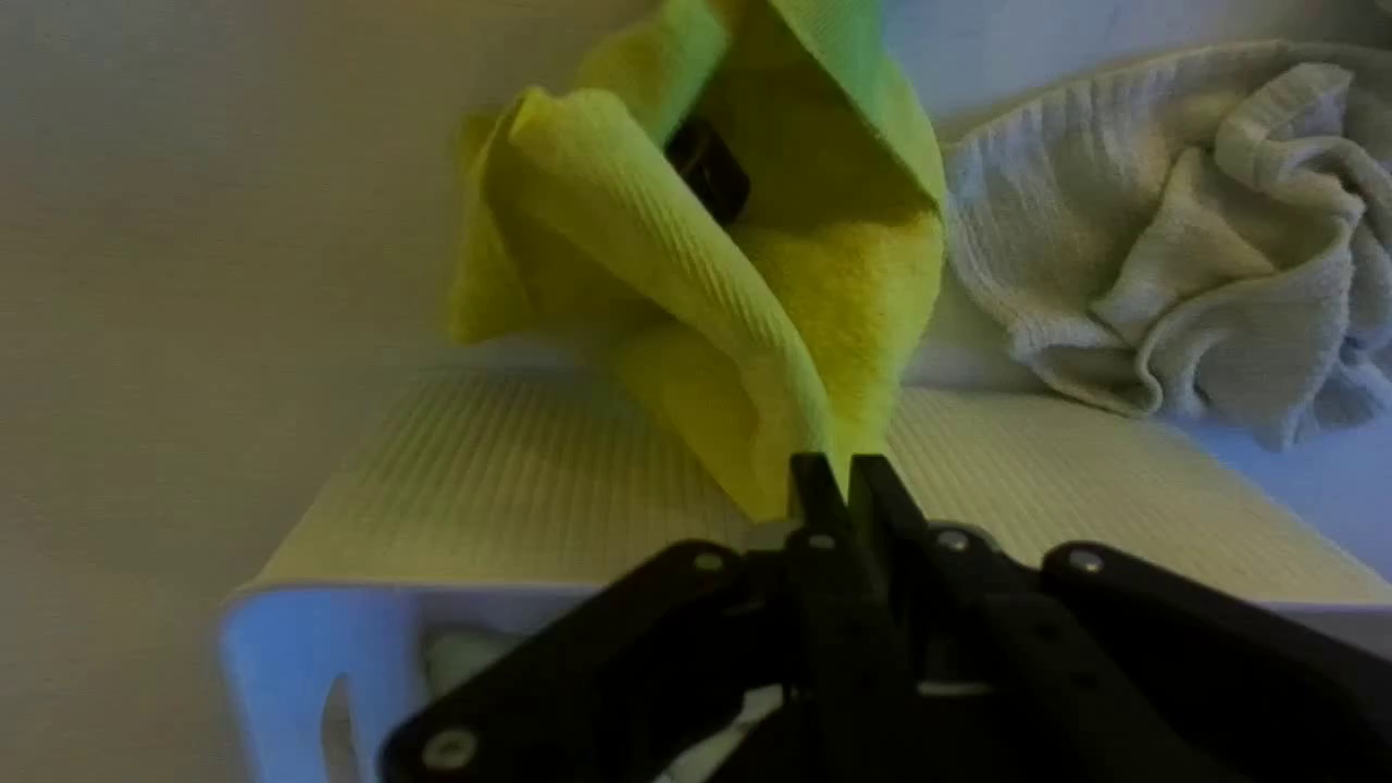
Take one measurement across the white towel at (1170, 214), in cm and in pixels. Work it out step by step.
Physical span ≈ 15.4 cm
Endpoints: (1170, 57), (1170, 412)
Span in pixels = 412 − 57 = 355 px
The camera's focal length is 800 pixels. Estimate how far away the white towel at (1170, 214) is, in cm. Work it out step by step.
Distance from the camera = focal length × physical span ÷ span in pixels = 800 × 15.4 ÷ 355 = 34.7 cm
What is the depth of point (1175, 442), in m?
0.35
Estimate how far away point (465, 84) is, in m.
0.31
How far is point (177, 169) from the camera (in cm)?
31.8
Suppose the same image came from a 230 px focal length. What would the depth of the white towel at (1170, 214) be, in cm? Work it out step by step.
Distance from the camera = focal length × physical span ÷ span in pixels = 230 × 15.4 ÷ 355 = 10.0 cm
